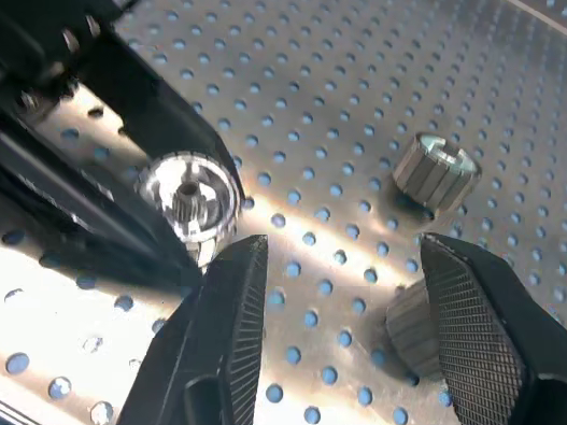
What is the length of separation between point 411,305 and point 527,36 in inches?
13.43

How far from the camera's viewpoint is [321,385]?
16.8cm

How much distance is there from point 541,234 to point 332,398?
173 mm

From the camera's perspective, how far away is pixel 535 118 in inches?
12.48

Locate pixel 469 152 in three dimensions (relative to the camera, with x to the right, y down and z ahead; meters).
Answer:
(0.122, -0.039, 0.272)

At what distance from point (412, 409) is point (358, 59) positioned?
219mm

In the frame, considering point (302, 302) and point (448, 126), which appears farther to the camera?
point (448, 126)

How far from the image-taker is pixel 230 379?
0.206 ft

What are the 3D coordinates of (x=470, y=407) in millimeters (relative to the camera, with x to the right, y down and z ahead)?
(34, 35, 76)

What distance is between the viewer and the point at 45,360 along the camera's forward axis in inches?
5.78

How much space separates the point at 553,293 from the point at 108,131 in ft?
0.816

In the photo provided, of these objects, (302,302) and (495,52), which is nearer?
(302,302)

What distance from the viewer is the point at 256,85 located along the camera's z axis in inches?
9.62

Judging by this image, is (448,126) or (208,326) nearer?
(208,326)

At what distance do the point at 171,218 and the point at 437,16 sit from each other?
1.029 ft

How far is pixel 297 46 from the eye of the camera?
0.904 ft

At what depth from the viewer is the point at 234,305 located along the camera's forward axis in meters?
0.073

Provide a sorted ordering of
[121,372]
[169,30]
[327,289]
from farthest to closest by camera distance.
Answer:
[169,30] > [327,289] > [121,372]

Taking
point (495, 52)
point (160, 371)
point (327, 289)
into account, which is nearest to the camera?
point (160, 371)

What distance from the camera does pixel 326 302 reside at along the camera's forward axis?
18.7cm

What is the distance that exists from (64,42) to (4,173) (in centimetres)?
4.1

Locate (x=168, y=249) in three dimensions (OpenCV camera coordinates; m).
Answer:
(-0.039, 0.012, 0.145)

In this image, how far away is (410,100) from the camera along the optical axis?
0.282 m
